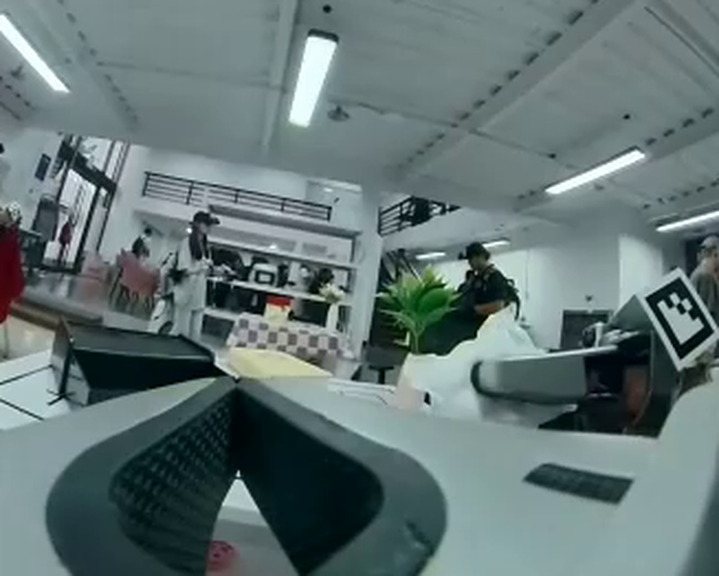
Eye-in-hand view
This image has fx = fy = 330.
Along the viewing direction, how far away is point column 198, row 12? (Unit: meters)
about 1.70 meters
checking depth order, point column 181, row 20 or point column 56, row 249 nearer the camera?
point column 181, row 20
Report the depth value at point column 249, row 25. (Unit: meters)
about 1.91 meters
